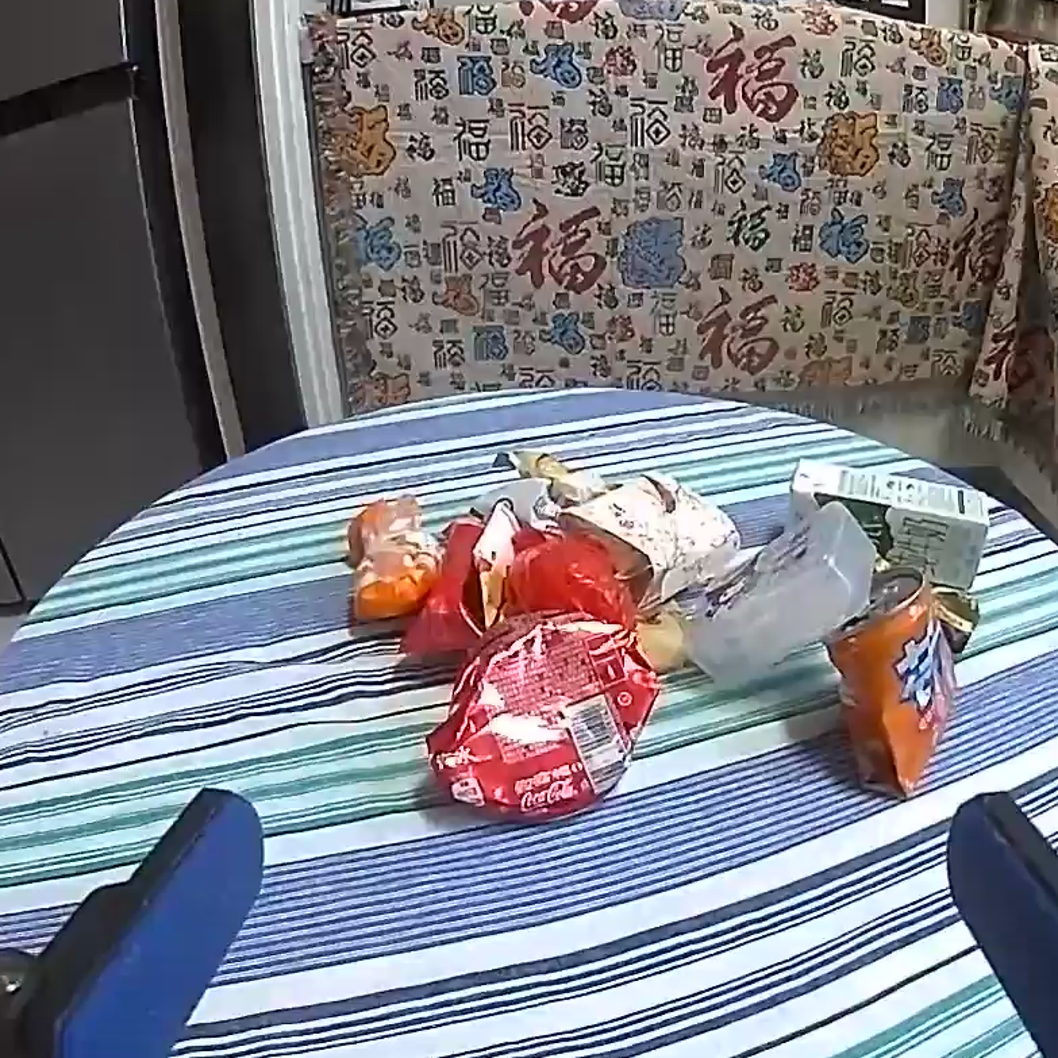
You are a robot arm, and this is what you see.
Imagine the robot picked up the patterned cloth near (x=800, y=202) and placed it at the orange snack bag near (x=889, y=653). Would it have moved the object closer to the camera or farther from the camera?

Closer.

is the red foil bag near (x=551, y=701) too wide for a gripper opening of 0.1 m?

No.

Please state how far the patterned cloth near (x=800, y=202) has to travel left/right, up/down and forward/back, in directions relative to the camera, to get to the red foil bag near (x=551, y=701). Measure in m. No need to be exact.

Left by 0.29 m, down by 0.52 m, back by 0.68 m.

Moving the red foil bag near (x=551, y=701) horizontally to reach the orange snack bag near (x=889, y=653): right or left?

Right.

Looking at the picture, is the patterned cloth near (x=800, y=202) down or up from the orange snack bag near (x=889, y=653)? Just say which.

Up.

